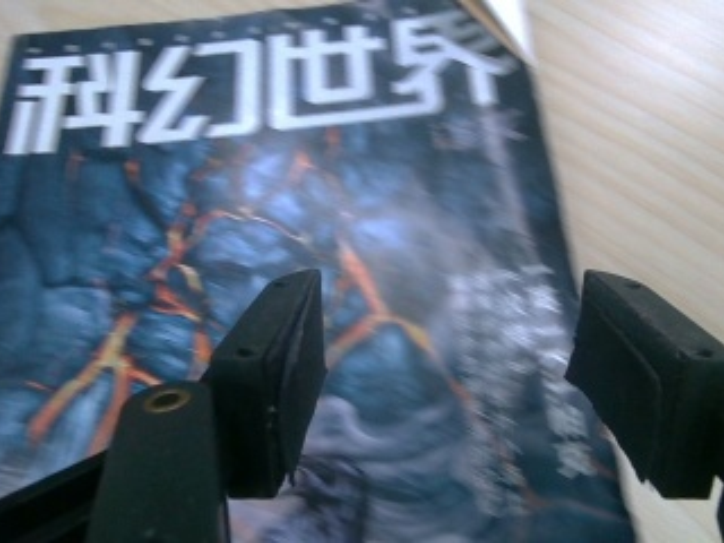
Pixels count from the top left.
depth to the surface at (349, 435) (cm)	13
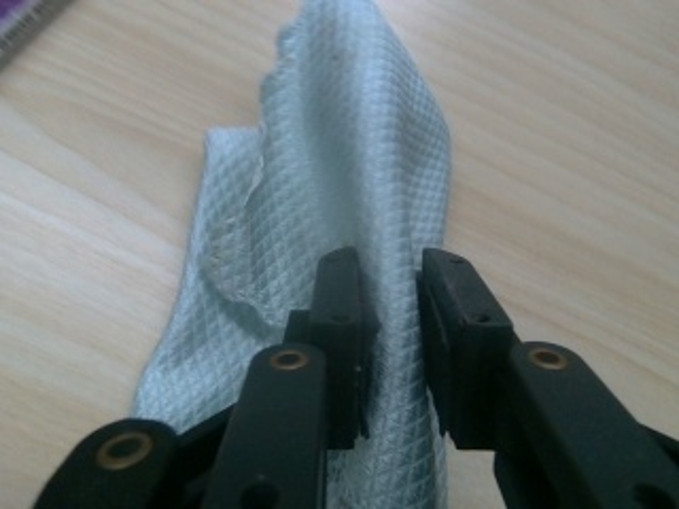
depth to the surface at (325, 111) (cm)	11
